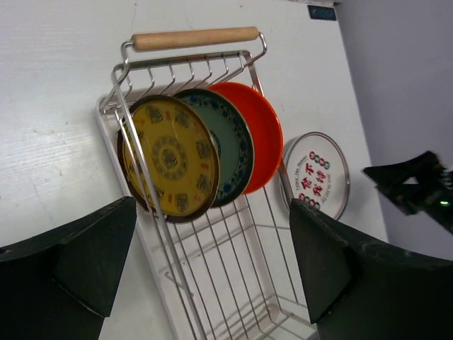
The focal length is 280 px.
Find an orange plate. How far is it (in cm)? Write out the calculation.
Position in the image: (260, 116)
Edge pixels: (236, 83), (269, 179)
Span in the image = √((269 − 236)² + (179 − 83)²) = 102 px
True span ≈ 12.6 cm
Distance from the camera = focal length × true span / span in the image = 280 × 12.6 / 102 = 34.6 cm
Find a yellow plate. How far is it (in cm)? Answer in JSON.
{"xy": [181, 157], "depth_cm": 32.0}
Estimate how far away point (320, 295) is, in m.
0.101
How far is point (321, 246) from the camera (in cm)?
10.1
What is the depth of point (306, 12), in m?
0.639
